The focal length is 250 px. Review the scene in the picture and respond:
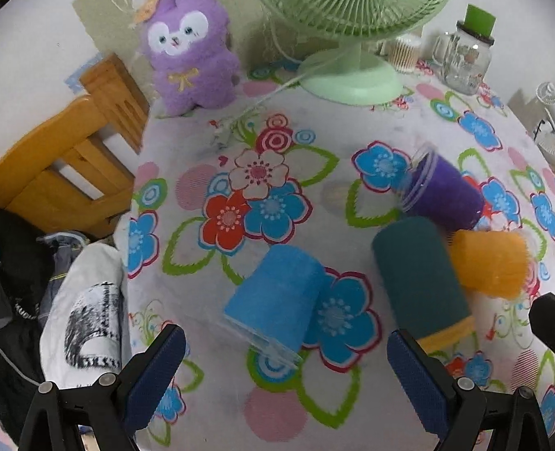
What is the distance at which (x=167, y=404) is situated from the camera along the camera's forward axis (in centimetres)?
18.9

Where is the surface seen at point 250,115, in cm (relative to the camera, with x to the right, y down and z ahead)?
(-4.0, -16.0, 34.1)

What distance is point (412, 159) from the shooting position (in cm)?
27.7

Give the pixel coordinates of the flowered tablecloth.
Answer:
[282, 440]

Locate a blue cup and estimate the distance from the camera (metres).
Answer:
(276, 293), 0.173 metres

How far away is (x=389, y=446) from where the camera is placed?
0.147m

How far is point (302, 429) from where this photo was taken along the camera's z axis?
6.65 inches

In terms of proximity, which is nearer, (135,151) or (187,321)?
(187,321)

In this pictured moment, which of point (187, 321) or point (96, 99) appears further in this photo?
point (96, 99)

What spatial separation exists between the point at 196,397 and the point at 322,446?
12.9 cm

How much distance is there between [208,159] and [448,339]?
1.064 feet

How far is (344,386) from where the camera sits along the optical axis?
183 mm

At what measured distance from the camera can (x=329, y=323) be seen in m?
0.210

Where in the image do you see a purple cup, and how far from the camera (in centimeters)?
(441, 193), 19.0 centimeters

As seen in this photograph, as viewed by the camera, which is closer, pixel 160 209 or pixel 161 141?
pixel 160 209

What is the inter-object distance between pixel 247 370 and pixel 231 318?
0.078m

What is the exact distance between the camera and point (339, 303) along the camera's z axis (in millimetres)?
217

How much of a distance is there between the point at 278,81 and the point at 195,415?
0.471m

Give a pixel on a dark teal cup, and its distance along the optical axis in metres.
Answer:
[419,278], 0.167 metres

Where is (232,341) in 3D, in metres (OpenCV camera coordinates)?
(-0.043, 0.107, 0.213)

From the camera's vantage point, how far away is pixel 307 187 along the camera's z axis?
0.275 meters

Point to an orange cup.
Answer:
[492, 263]

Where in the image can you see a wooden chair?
[64,161]
